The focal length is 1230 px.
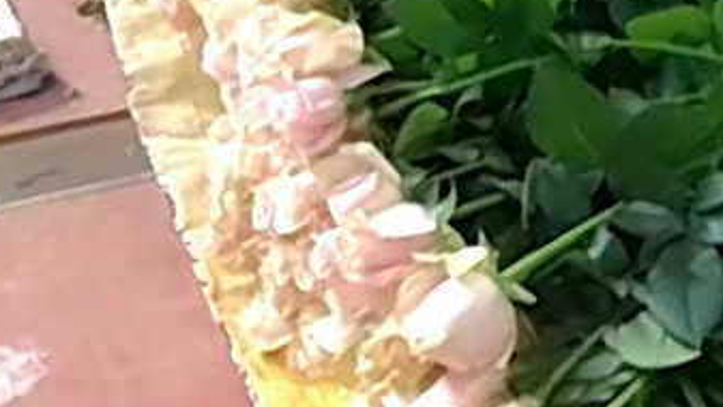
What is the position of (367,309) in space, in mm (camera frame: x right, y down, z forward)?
(3, 52, 597)

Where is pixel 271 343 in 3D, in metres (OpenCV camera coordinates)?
(-0.054, 0.084, 0.737)

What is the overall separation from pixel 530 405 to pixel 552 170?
0.377 feet

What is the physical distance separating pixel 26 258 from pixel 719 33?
50.0cm

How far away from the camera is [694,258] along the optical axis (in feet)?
1.833

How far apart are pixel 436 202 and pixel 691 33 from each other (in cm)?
17.5

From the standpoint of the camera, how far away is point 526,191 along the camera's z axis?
0.578 meters

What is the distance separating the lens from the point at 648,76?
0.664 metres

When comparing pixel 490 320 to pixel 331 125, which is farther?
pixel 331 125

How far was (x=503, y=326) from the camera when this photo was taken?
0.533m

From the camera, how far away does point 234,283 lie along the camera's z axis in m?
0.780

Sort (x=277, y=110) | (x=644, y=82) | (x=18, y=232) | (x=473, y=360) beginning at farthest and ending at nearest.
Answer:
(x=18, y=232), (x=644, y=82), (x=277, y=110), (x=473, y=360)

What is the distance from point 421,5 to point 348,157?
87mm

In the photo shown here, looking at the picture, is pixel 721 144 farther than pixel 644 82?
No

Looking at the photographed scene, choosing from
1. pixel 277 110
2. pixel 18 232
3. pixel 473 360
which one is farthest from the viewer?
pixel 18 232

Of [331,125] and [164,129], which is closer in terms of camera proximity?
[331,125]

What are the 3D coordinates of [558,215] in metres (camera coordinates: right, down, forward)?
(0.094, 0.005, 0.579)

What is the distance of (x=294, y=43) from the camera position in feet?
1.958

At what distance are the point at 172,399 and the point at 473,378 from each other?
9.95 inches

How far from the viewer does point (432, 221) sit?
567 millimetres

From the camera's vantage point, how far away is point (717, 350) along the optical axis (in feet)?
1.742

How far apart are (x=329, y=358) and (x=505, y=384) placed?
0.135 m

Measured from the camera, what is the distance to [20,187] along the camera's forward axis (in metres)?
2.527
